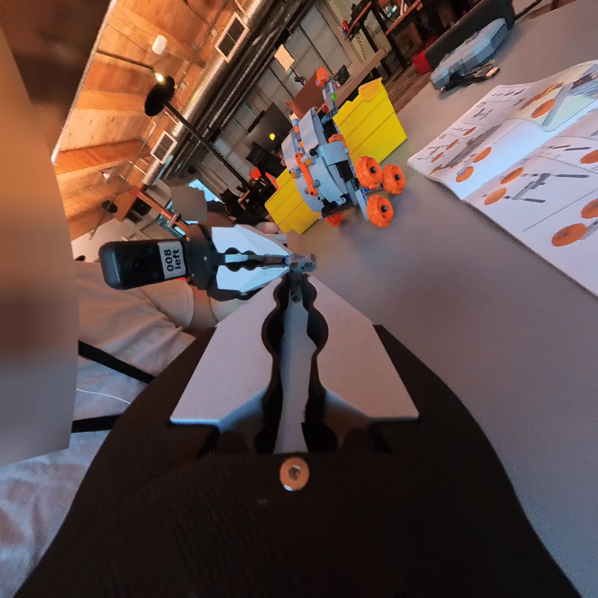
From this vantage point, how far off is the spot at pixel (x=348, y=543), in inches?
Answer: Around 1.6 inches
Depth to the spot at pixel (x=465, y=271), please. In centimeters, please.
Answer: Around 18.6 centimeters
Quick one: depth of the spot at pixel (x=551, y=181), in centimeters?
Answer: Around 17.2 centimeters
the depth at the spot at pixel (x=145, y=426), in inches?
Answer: Around 2.5 inches
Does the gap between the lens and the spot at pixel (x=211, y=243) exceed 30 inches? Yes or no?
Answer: No
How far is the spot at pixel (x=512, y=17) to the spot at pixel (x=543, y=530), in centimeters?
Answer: Around 65.5 centimeters
